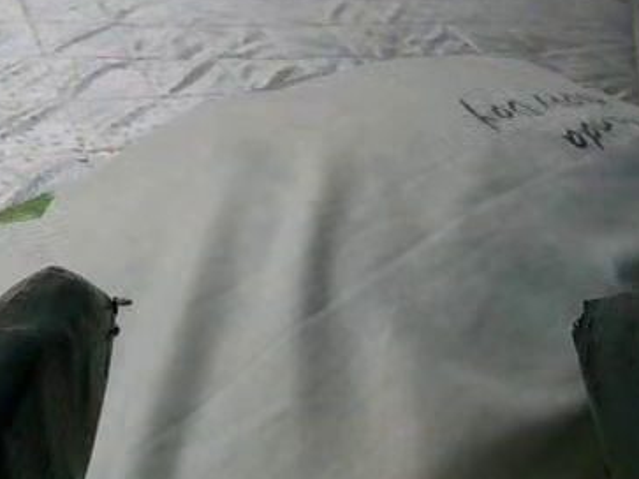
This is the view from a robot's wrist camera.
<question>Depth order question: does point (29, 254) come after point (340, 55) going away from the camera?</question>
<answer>no</answer>
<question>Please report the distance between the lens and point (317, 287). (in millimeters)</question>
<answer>~283 millimetres</answer>
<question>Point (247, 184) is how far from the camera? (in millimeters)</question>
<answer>~327 millimetres</answer>
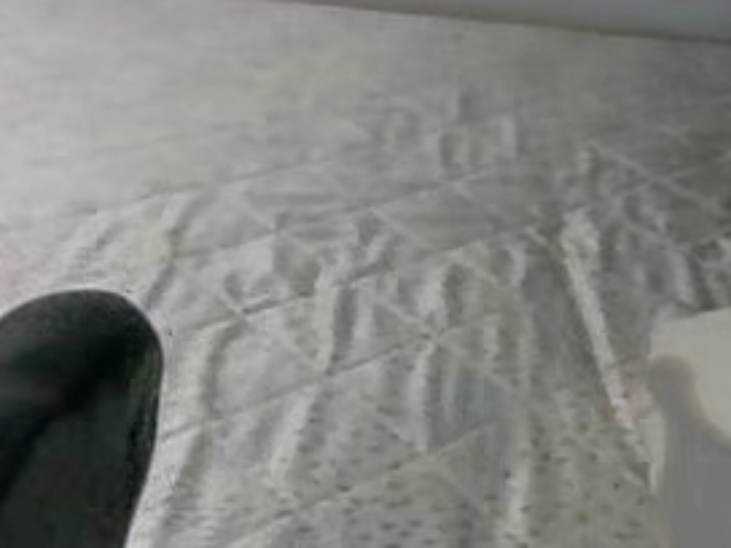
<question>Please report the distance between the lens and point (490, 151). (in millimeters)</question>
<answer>~1053 millimetres</answer>
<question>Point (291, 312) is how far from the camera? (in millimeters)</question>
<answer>~799 millimetres</answer>
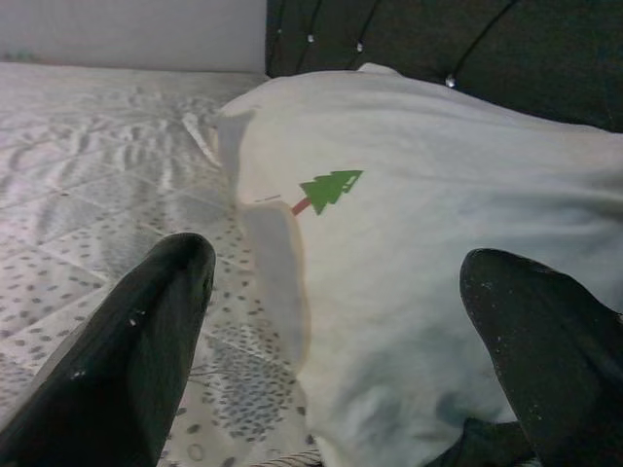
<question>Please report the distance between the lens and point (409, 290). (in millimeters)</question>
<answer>~221 millimetres</answer>
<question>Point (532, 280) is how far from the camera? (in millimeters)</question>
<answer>~78 millimetres</answer>
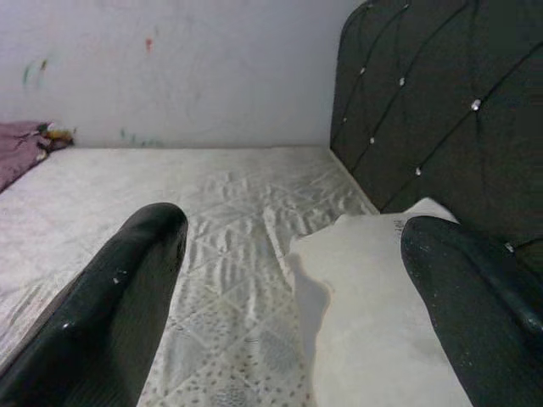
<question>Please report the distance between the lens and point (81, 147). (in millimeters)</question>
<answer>~1347 millimetres</answer>
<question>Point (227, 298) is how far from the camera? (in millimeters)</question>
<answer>~652 millimetres</answer>
